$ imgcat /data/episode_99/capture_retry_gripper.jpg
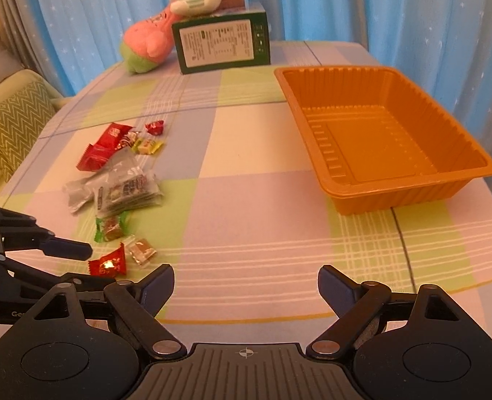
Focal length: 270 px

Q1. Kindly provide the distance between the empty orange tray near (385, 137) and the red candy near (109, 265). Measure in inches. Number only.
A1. 14.8

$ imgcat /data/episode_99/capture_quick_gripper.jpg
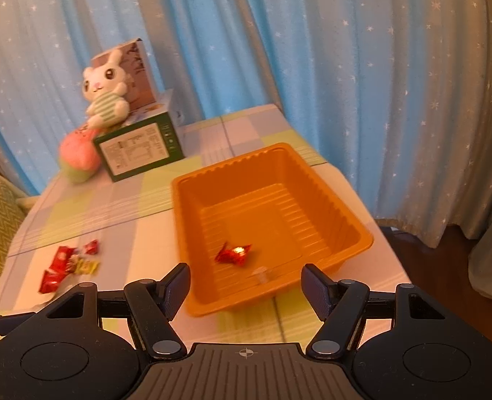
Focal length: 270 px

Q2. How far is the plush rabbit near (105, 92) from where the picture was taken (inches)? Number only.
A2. 21.4

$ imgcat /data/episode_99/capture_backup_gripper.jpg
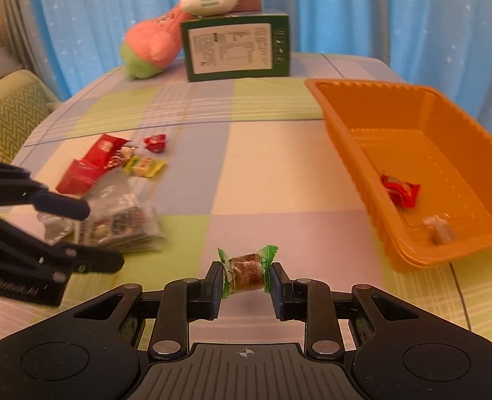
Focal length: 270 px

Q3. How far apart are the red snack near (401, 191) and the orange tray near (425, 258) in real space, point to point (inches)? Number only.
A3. 4.6

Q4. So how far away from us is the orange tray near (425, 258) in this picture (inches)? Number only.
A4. 4.9

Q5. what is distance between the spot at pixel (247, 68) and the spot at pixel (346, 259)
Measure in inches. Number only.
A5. 16.2

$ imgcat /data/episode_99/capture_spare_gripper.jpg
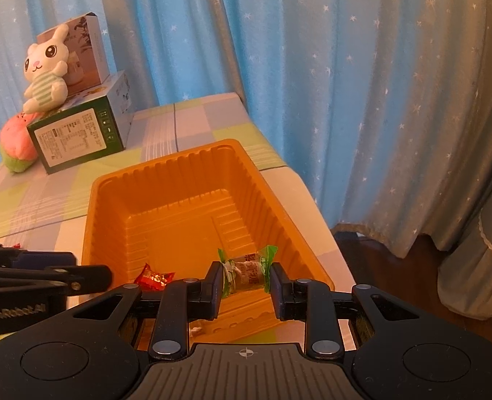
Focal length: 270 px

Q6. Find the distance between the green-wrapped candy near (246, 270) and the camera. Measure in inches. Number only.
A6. 5.5

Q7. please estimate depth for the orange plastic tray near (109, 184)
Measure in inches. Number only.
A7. 13.5

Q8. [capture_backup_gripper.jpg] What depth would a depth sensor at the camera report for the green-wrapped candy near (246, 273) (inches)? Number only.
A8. 5.5

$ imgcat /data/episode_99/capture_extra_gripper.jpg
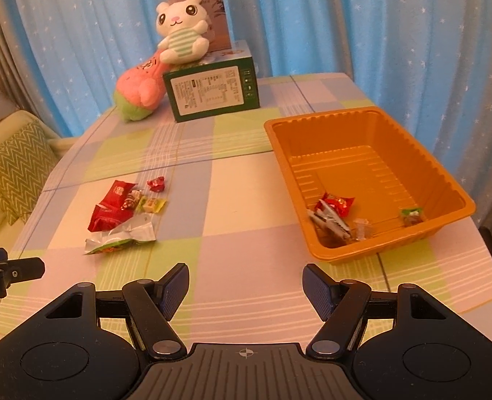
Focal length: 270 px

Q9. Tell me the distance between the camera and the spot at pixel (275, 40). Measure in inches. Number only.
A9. 30.3

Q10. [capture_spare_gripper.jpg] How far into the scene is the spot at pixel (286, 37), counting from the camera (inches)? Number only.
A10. 26.1

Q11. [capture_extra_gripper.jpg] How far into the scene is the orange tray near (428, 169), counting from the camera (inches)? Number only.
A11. 12.0

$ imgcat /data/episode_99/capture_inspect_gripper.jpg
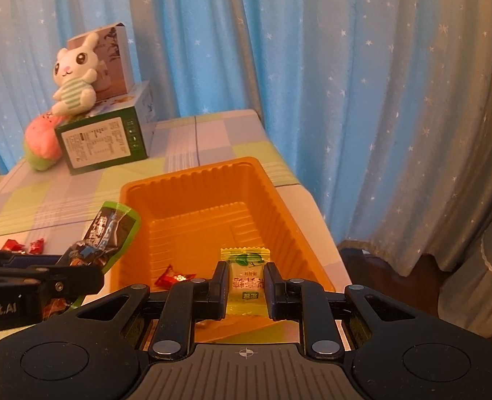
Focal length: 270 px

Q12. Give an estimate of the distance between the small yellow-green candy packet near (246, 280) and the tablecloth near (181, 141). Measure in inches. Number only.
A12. 21.3

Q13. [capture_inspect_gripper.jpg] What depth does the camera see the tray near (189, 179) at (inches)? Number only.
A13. 15.9

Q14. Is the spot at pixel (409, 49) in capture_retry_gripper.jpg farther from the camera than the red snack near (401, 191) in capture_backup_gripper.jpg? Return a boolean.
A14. true

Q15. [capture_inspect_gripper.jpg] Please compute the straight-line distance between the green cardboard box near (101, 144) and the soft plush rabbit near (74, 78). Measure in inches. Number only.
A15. 6.5

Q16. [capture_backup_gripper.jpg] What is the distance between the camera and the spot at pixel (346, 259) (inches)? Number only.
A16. 8.0

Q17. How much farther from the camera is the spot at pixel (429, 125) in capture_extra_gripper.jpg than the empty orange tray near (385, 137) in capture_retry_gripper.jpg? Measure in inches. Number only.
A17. 18.5

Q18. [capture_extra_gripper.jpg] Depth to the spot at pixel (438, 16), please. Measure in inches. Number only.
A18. 20.8

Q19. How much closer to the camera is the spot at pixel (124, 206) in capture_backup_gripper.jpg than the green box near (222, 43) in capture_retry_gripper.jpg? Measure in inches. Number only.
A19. 10.2

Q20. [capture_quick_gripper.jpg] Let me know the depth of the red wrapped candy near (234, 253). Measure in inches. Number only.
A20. 14.3

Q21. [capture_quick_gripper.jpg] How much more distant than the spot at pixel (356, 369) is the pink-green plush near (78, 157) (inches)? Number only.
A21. 22.6

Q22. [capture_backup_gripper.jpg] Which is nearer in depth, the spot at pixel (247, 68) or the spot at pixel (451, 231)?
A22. spot at pixel (451, 231)

